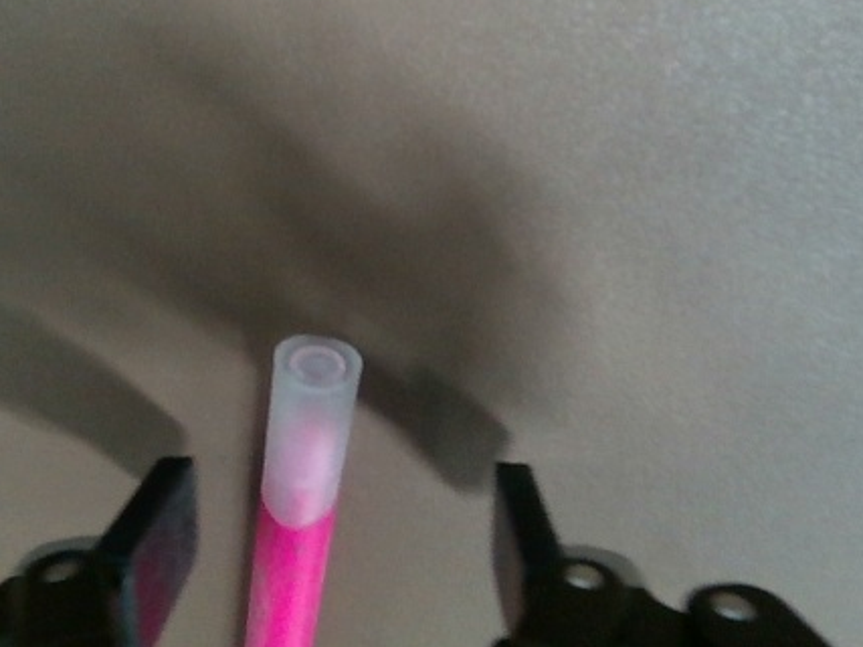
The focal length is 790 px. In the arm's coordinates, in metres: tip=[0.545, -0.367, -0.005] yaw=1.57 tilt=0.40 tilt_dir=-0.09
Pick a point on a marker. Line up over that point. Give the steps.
Marker: pixel (292, 571)
Spot straight below the gripper: (342, 530)
Gap right in the picture ≈ -0.010 m
Gap up in the picture ≈ -0.005 m
Picture right, in the arm's axes = (cos(yaw), sin(yaw)) = (cos(1.57), sin(1.57)) = (0.001, 1.000)
Picture up, in the arm's axes = (-sin(yaw), cos(yaw)) = (-1.000, 0.001)
Move = gap right × picture right + gap up × picture up = -0.010 × (0.001, 1.000) + (-0.005) × (-1.000, 0.001) = (0.005, -0.010) m
Target = tip + move = (0.545, -0.367) + (0.005, -0.010) = (0.550, -0.377) m
Distance to move = √(0.005² + (-0.010)²) = 0.011 m
Lined up before the move (within 0.02 m)? 0.011 < 0.02, so yes
